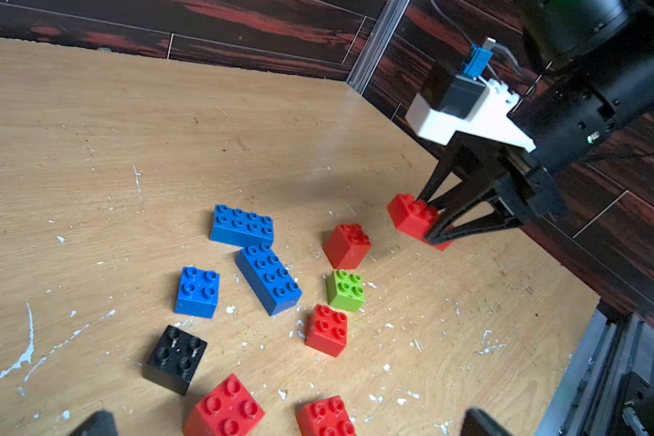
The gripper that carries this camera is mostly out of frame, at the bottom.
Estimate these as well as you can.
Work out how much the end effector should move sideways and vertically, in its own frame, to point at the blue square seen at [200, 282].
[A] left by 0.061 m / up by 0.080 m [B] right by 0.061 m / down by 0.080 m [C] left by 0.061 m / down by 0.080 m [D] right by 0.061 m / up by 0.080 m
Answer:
C
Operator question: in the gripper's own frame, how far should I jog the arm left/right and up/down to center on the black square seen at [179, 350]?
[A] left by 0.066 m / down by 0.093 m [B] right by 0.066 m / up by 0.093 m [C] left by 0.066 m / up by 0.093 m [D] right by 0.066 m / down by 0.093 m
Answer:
A
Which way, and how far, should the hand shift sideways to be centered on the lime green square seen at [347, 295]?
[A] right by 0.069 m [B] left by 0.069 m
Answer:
A
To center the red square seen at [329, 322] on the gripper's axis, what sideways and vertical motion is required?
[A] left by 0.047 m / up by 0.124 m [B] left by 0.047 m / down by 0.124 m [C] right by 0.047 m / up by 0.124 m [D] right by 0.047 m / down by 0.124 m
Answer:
D
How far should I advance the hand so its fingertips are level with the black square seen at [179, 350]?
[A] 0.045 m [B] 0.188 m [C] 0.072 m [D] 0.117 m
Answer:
D
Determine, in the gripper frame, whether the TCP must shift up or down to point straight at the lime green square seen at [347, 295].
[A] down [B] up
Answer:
A
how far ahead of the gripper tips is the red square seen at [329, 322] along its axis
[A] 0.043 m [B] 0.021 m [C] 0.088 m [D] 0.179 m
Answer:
D
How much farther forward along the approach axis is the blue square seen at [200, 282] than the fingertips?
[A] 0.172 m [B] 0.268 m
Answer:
A
